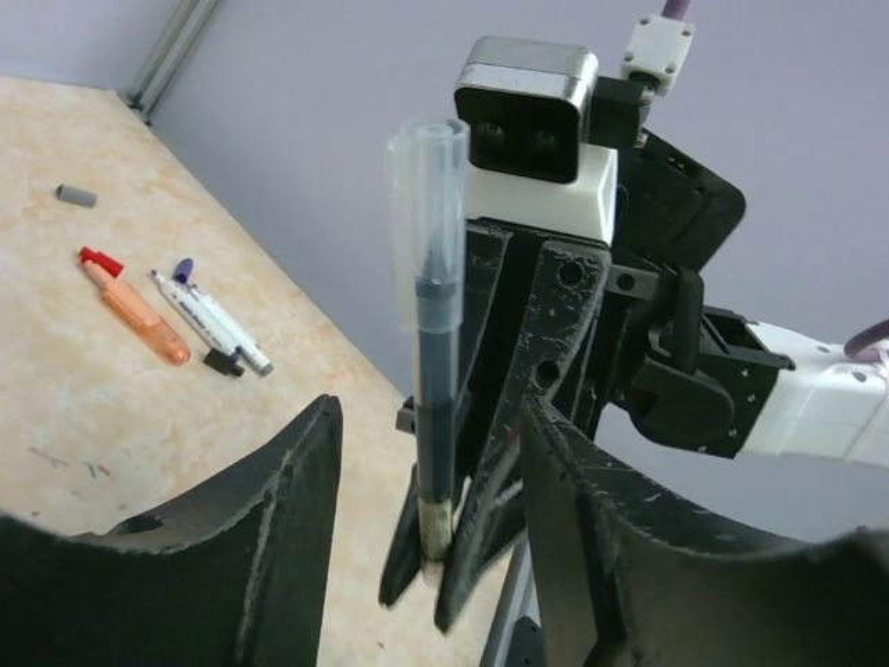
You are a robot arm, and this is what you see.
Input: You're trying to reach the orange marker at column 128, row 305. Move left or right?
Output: Left
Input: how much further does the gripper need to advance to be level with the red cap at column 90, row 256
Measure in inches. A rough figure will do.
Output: 11 inches
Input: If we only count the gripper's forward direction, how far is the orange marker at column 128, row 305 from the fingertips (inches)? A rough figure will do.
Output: 10 inches
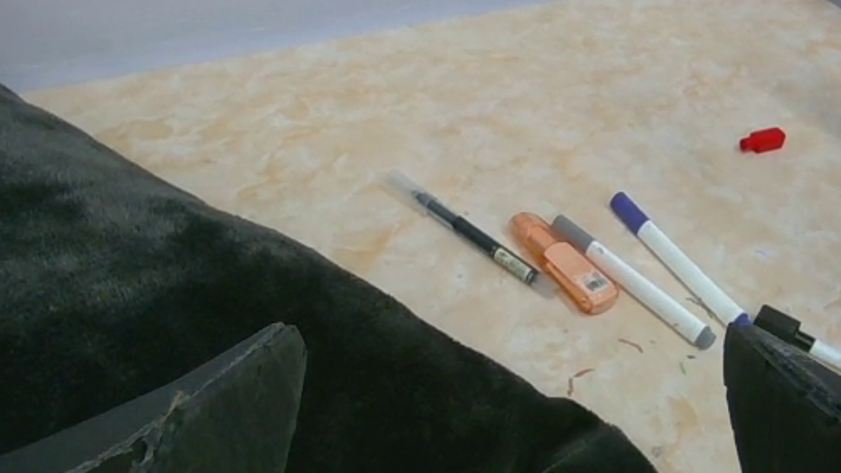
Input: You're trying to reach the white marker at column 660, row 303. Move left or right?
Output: Right
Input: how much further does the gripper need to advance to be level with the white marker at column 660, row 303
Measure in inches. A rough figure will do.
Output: 6 inches
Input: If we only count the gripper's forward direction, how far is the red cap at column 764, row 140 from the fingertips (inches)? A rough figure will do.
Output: 13 inches
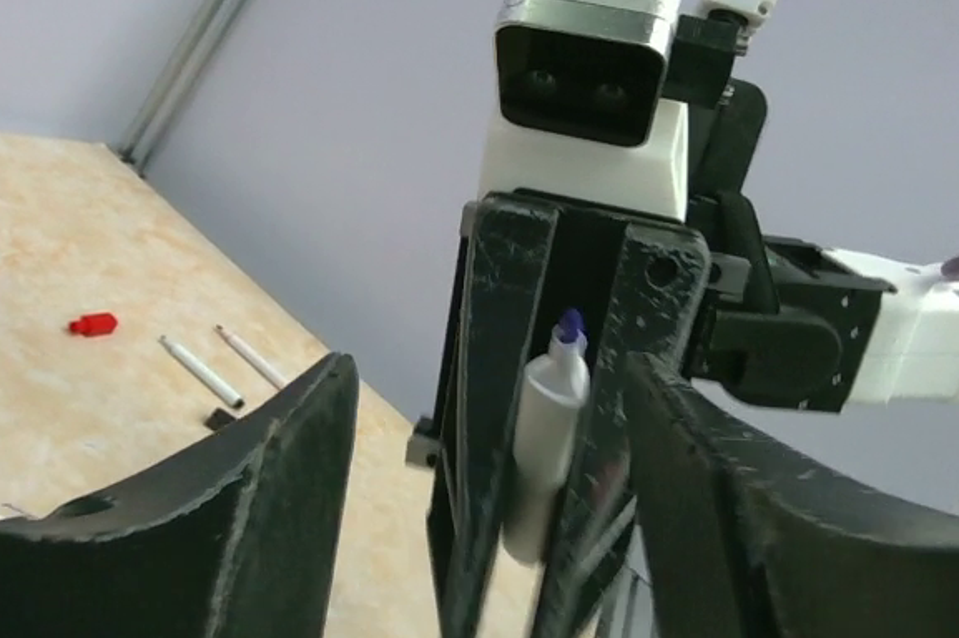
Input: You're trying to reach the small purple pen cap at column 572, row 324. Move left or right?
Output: Right
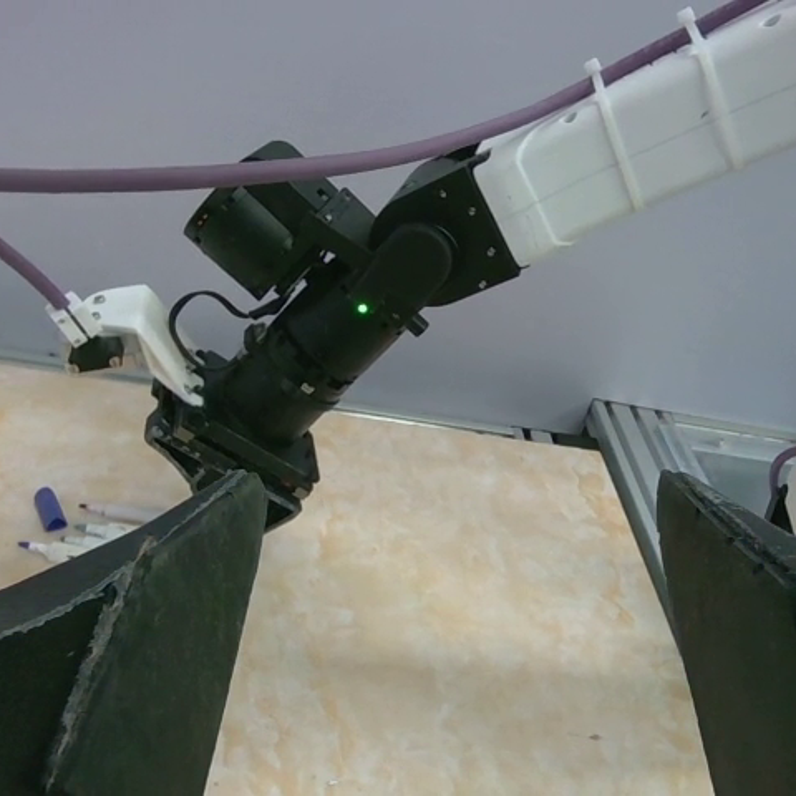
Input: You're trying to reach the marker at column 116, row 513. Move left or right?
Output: Left
